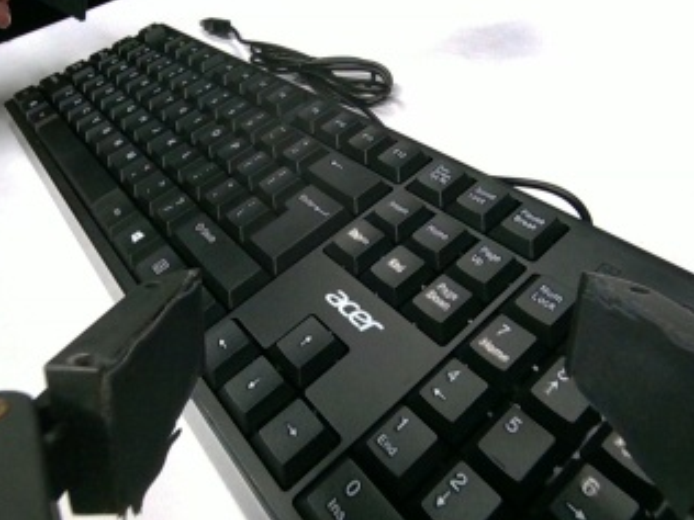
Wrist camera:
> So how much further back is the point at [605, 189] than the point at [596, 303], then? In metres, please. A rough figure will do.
0.10
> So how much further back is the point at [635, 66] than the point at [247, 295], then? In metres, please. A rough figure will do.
0.08
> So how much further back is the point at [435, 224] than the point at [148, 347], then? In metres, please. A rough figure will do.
0.10
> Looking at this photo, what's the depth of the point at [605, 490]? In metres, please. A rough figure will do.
0.10
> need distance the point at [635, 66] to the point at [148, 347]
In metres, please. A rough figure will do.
0.27
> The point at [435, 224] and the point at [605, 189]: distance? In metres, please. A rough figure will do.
0.07
